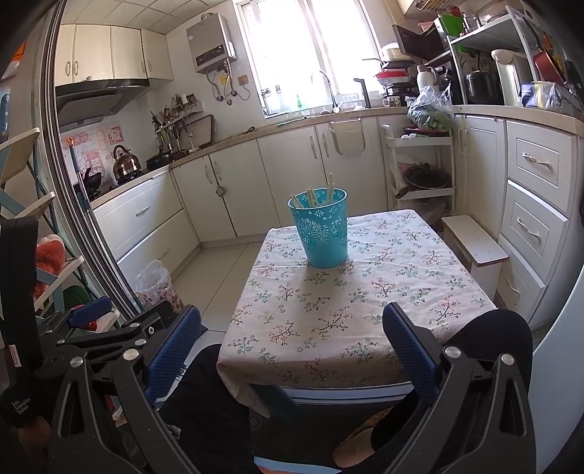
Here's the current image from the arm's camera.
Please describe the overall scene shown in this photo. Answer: The photo shows a kitchen with pale cabinets, long countertops and a bright window above the sink area. In the middle stands a table with a patterned covering and a utensil container on it. Black robotic gripper parts are visible in the foreground.
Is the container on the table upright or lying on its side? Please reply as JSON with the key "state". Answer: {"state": "upright"}
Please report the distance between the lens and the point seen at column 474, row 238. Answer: 27.1 inches
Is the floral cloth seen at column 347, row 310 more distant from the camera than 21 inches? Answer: No
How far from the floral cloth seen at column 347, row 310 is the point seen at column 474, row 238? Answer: 28.1 inches
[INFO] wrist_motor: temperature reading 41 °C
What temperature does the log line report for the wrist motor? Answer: 41 °C
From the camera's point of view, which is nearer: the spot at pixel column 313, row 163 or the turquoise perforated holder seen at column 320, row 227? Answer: The turquoise perforated holder seen at column 320, row 227
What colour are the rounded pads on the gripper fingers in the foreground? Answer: Greyish blue
